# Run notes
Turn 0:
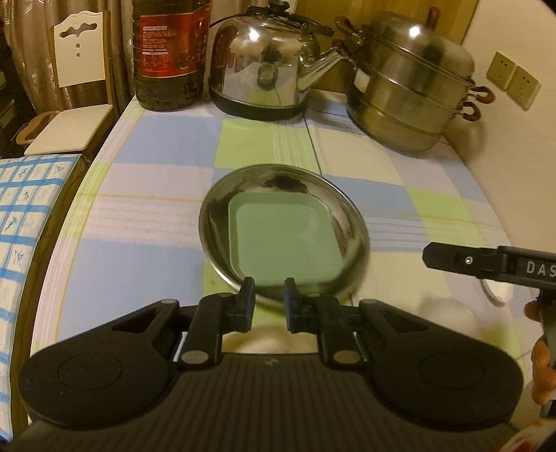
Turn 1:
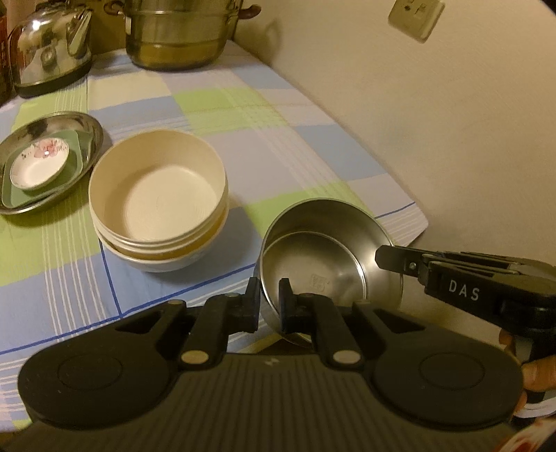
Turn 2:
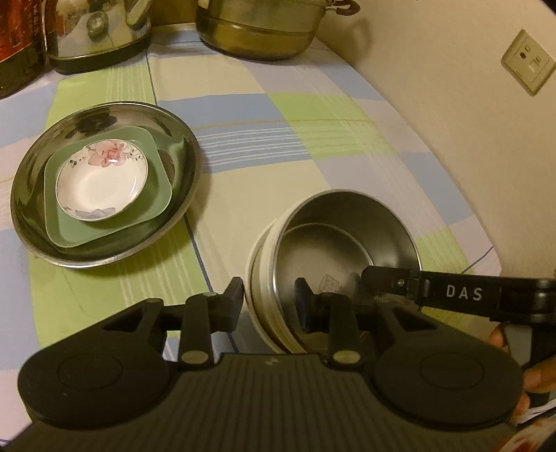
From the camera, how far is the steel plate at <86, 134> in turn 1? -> Estimated at 0.293 meters.
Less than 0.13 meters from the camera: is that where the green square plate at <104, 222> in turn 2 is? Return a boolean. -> false
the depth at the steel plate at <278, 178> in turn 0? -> Approximately 0.362 meters.
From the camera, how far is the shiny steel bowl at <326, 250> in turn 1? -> 0.220 meters.
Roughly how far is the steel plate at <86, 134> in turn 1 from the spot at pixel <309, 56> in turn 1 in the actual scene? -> About 0.491 meters apart.
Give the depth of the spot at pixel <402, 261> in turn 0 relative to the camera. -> 0.340 meters, roughly.
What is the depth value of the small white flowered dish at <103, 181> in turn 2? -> Maybe 0.229 meters.
